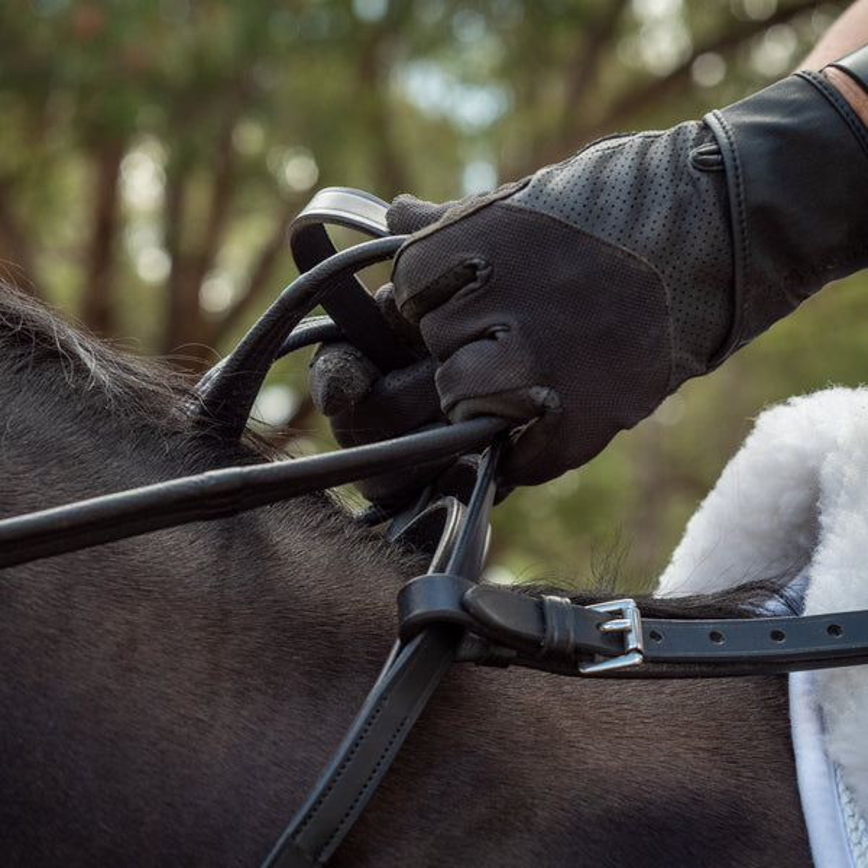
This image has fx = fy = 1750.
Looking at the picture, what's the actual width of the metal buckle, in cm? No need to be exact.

2 centimetres.

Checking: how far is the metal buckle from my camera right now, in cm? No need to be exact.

63 centimetres.

